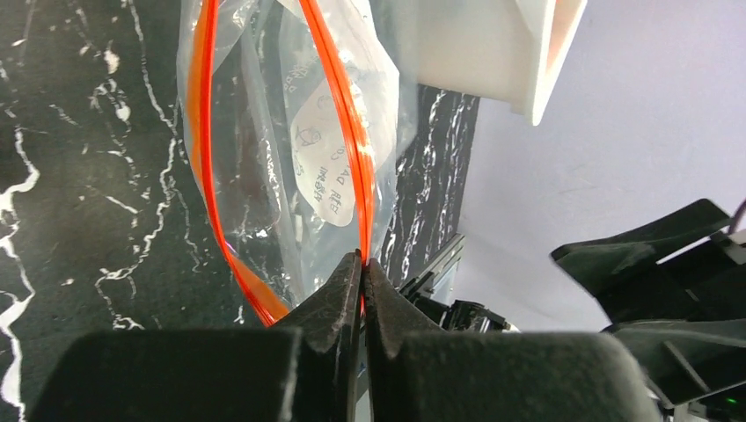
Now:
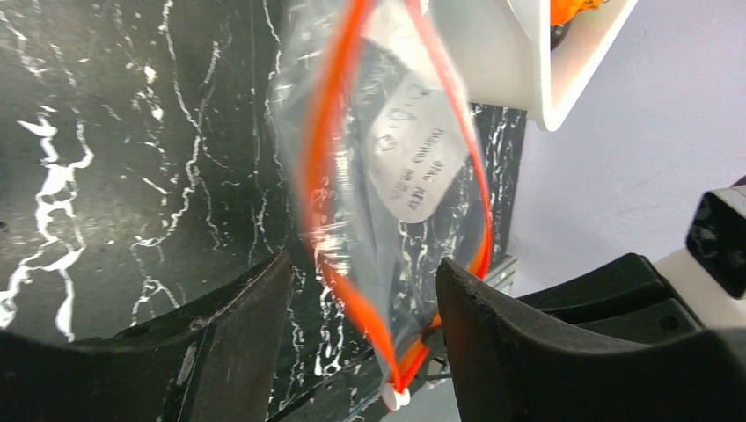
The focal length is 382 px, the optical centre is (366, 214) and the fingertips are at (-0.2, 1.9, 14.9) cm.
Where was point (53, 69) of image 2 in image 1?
out of view
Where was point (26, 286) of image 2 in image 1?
out of view
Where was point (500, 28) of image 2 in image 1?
[496, 23]
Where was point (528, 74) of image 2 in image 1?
[522, 67]
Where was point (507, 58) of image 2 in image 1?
[499, 51]
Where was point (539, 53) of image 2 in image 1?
[540, 47]
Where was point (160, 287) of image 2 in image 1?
[133, 324]
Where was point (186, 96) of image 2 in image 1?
[159, 89]
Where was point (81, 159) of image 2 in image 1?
[23, 180]
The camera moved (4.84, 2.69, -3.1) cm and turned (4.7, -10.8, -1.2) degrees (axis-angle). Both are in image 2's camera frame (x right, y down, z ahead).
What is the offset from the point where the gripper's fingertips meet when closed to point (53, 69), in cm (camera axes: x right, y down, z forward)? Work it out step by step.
Same point in image 1: out of view, so can't triangulate
Estimated depth: about 18.6 cm
Right of the camera: about -15.5 cm
Down from the camera: about -7.2 cm
Offset = (right, down, depth) - fingertips = (-15.5, -7.2, 18.6) - (-0.2, 1.9, 14.9) = (-15.3, -9.1, 3.7) cm
Would closing now pinch that exact spot? no
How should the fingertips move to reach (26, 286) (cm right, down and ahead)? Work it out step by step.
Same point in image 1: out of view, so can't triangulate
Estimated depth: about 19.7 cm
Right of the camera: about -17.8 cm
Down from the camera: about 3.8 cm
Offset = (right, down, depth) - fingertips = (-17.8, 3.8, 19.7) - (-0.2, 1.9, 14.9) = (-17.6, 1.9, 4.8) cm
Would closing now pinch that exact spot? no
